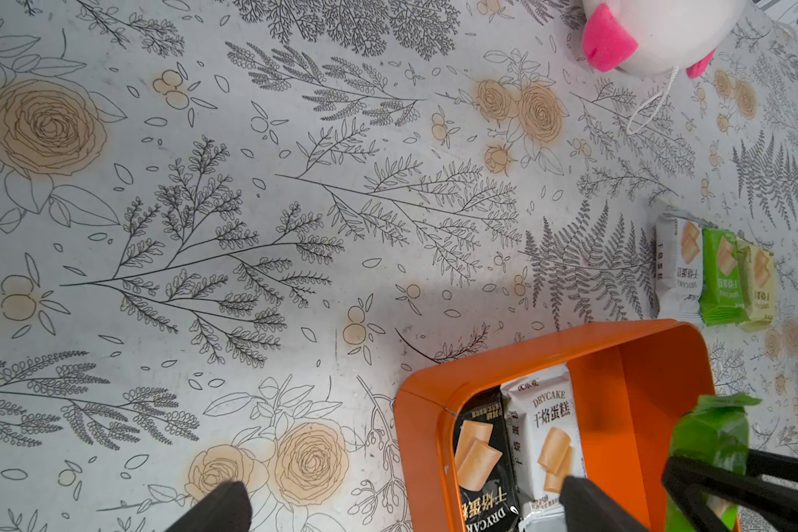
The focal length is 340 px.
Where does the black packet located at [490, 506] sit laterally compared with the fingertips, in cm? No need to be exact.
The side-to-side move that centers the gripper on the black packet located at [490, 506] is 5 cm right.
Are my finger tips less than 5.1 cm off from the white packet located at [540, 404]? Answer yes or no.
No
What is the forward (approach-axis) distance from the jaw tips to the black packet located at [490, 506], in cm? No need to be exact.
Ignoring sideways offset, the black packet located at [490, 506] is ahead of the fingertips along the approach axis by 5 cm.
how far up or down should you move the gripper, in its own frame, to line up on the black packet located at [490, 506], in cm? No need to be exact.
In end-effector coordinates, the vertical delta from the gripper's pointing axis to the black packet located at [490, 506] is 8 cm down.
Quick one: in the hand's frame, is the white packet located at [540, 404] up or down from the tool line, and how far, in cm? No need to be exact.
The up/down offset of the white packet located at [540, 404] from the tool axis, in the gripper's own frame, is 4 cm down.
